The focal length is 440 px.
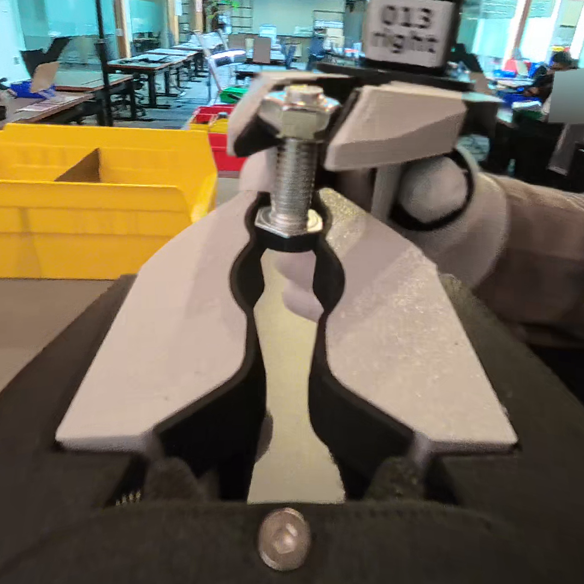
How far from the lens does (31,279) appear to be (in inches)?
16.40

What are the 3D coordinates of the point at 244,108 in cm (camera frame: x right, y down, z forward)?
(-1.1, -4.5, 10.0)

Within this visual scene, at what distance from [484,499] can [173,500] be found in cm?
4.0

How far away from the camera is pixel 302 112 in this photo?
8.8 centimetres

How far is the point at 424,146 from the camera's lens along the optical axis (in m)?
0.113

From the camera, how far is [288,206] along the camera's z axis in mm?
102

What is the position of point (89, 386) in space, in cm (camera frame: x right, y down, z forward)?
(-3.2, 1.4, 7.3)

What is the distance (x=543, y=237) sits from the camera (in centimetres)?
27.0

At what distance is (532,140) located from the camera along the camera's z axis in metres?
2.301

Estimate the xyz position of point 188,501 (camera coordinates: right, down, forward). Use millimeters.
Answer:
(-13, 25, 59)

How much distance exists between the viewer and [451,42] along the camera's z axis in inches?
7.76

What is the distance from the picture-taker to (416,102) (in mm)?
108

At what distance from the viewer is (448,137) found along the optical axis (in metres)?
0.122
